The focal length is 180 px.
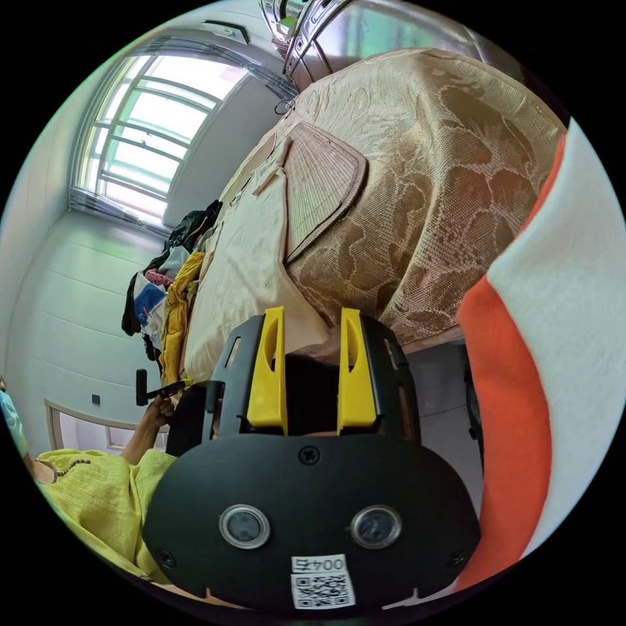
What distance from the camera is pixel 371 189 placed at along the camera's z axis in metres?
0.16

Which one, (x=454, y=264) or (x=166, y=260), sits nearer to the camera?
(x=454, y=264)

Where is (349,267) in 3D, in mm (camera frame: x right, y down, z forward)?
(39, -52, 185)

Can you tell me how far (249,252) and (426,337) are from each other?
358mm

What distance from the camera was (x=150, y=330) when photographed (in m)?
0.92

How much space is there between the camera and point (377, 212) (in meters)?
0.16

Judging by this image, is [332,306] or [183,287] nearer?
[332,306]

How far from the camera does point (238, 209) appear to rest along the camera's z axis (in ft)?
2.15

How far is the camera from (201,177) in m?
1.87

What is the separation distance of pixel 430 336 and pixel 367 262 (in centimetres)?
9.8

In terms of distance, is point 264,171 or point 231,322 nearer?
point 231,322

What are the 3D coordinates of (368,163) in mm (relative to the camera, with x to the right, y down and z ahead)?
(67, -180, 164)

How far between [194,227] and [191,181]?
5.766 ft

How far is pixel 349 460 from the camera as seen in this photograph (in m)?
0.04

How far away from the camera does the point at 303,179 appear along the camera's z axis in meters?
0.29

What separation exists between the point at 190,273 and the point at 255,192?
63.4 cm

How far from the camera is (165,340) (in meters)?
0.80

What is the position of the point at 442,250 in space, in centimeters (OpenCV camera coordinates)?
(10.1, -5.0, 11.4)

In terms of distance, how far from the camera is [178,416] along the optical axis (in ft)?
1.79

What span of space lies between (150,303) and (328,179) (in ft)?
4.18

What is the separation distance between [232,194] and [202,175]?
1781 mm

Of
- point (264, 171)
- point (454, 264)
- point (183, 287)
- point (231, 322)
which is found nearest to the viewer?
point (454, 264)

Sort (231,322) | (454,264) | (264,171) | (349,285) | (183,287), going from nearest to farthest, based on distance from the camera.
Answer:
(454,264) < (349,285) < (231,322) < (264,171) < (183,287)
